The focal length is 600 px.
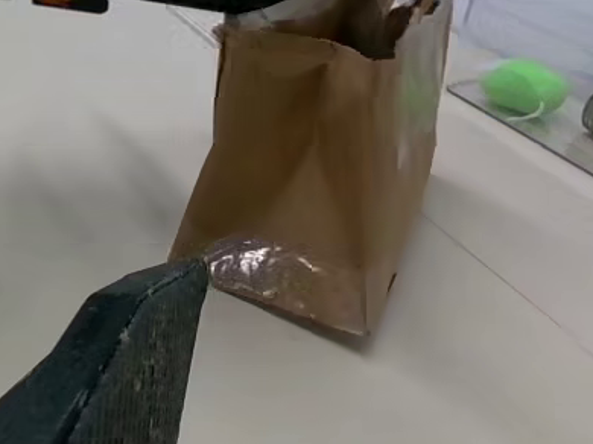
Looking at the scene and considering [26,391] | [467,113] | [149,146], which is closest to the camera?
[26,391]

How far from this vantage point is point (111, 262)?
1.007ft

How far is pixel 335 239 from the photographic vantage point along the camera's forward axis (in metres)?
0.275

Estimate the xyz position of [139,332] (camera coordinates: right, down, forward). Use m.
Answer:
(-0.019, 0.013, 0.075)

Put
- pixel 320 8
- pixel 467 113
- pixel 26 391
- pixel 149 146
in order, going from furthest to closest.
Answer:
pixel 467 113
pixel 149 146
pixel 320 8
pixel 26 391

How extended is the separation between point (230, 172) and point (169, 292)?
19.5 centimetres

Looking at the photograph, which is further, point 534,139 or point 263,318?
point 534,139

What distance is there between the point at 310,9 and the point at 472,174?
252mm

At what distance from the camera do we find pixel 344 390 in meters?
0.258

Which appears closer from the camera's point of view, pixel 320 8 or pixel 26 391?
pixel 26 391

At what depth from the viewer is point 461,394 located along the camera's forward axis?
265 millimetres

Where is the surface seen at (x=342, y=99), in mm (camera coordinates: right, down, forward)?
(19, -50, 246)

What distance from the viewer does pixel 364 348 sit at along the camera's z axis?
282 mm

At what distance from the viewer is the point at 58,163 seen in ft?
1.226

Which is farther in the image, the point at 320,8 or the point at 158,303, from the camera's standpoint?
the point at 320,8

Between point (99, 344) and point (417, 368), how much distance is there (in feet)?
0.742

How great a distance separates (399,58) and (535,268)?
188 mm

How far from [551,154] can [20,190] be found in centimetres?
42.9

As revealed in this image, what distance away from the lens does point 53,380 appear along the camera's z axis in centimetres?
6.7

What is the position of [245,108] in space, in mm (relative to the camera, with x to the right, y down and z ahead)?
(-21, -48, 260)

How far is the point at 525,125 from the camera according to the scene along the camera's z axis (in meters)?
0.568

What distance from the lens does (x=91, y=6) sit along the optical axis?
0.242 metres
